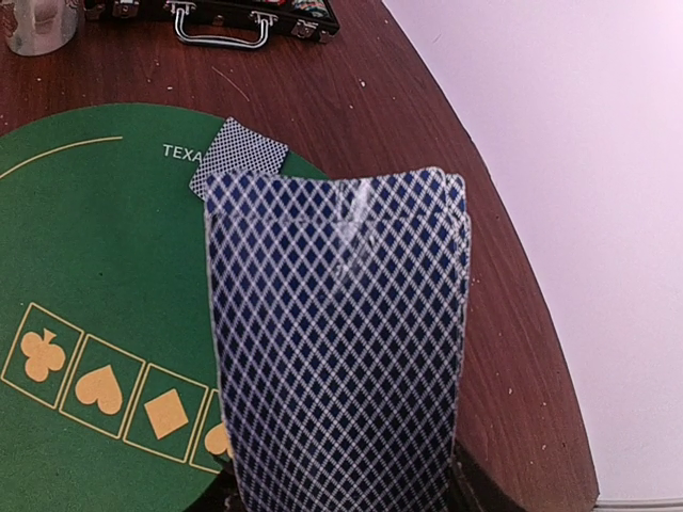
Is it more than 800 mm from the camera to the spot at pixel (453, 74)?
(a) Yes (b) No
b
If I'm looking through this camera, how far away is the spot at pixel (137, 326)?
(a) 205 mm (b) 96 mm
a
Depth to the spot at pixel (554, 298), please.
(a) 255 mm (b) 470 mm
b
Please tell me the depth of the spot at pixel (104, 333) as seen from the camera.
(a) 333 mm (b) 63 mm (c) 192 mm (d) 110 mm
c
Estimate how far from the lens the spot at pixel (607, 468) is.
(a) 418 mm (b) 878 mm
a
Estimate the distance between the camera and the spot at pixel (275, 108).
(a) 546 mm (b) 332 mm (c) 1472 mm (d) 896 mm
b
